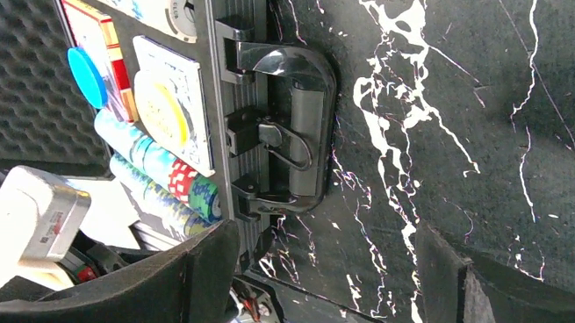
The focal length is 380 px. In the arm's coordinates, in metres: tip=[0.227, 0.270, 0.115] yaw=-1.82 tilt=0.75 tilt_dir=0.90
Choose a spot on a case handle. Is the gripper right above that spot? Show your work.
Case handle: at (291, 131)
Going straight down, the gripper lands at: (445, 136)
Offset right in the image ≈ -0.095 m
Offset up in the image ≈ -0.016 m
Image right, in the arm's axes = (cos(yaw), sin(yaw)) = (cos(-1.82), sin(-1.82)) = (-0.247, -0.969)
Image up, in the arm's axes = (-sin(yaw), cos(yaw)) = (0.969, -0.247)
Move = offset right · image right + offset up · image up = -0.095 · (-0.247, -0.969) + (-0.016) · (0.969, -0.247) = (0.008, 0.096) m
Goal = tip + move = (0.227, 0.270) + (0.008, 0.096) = (0.235, 0.366) m
Length of the move = √(0.008² + 0.096²) = 0.096 m
Lined up (within 0.02 m)? 0.096 ≥ 0.02, so no
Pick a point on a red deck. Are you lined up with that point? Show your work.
Red deck: at (96, 31)
Going straight down, the gripper lands at: (445, 136)
Offset right in the image ≈ -0.264 m
Offset up in the image ≈ 0.032 m
Image right, in the arm's axes = (cos(yaw), sin(yaw)) = (cos(-1.82), sin(-1.82)) = (-0.247, -0.969)
Image up, in the arm's axes = (-sin(yaw), cos(yaw)) = (0.969, -0.247)
Move = offset right · image right + offset up · image up = -0.264 · (-0.247, -0.969) + 0.032 · (0.969, -0.247) = (0.096, 0.248) m
Goal = tip + move = (0.227, 0.270) + (0.096, 0.248) = (0.323, 0.518) m
Length of the move = √(0.096² + 0.248²) = 0.266 m
Lined up (within 0.02 m)? 0.266 ≥ 0.02, so no
